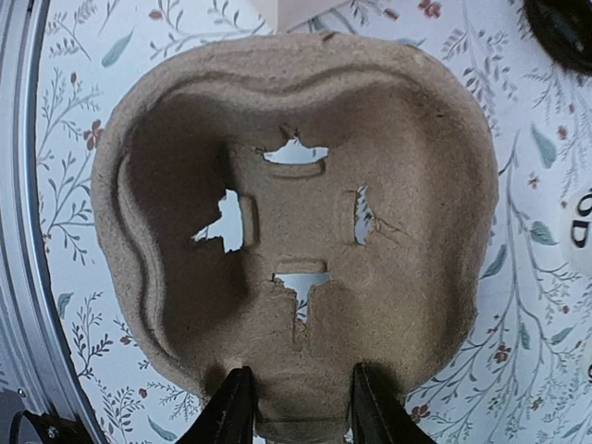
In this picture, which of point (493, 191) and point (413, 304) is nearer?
point (493, 191)

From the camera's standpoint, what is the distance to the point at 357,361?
0.090 m

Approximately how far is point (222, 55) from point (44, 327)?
24.7cm

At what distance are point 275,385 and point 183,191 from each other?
0.064m

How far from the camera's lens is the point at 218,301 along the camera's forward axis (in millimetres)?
102

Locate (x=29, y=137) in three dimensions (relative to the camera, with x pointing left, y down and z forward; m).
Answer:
(0.193, -0.059, 0.164)

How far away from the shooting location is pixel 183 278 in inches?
3.50

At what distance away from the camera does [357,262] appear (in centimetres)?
10.9

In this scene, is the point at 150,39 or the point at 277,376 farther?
the point at 150,39

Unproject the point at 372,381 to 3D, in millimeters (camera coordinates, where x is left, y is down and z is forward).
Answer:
(-21, 45, 78)

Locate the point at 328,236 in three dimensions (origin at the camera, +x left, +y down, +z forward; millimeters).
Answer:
(-11, 6, 110)

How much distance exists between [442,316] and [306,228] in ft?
0.179

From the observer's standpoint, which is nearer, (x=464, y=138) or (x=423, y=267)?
(x=464, y=138)

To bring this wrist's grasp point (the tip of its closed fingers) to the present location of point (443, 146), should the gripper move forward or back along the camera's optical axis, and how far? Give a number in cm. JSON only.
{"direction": "back", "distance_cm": 2.5}

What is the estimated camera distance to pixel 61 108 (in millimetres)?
163

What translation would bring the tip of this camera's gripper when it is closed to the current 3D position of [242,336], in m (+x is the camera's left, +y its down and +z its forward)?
(0.019, -0.014, 0.005)

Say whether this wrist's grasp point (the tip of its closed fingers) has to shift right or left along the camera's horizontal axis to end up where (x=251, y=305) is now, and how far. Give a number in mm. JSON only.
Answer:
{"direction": "left", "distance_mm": 18}

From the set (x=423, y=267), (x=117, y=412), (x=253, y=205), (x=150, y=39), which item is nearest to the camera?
(x=423, y=267)

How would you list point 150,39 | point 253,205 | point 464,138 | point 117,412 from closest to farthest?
point 464,138 → point 253,205 → point 150,39 → point 117,412

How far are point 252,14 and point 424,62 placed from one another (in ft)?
0.480

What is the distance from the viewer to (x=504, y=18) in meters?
0.157

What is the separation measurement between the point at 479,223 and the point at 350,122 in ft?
0.137

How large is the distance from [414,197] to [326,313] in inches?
1.94

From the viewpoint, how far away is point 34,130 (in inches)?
6.46

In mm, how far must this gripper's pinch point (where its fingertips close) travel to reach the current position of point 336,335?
19

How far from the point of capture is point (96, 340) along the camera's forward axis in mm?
180

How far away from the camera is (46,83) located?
0.161m
